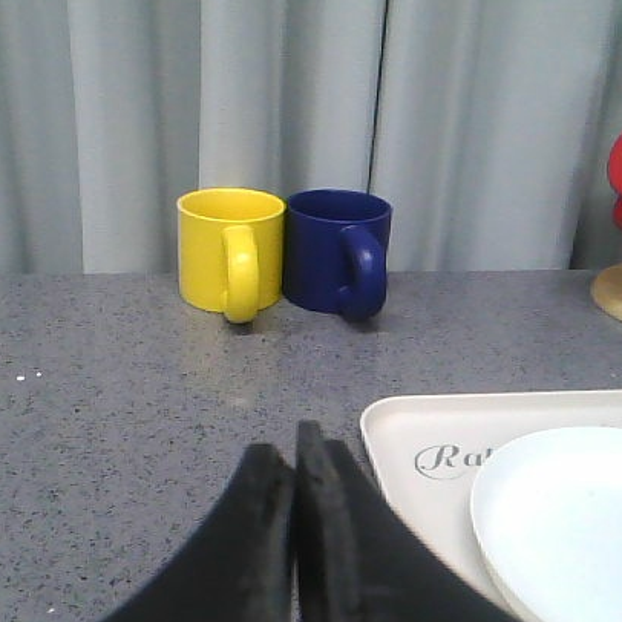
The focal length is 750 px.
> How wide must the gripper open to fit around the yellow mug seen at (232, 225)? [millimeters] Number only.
82
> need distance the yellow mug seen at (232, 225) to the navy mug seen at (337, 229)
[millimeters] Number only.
82
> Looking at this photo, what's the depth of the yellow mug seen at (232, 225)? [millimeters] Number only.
575
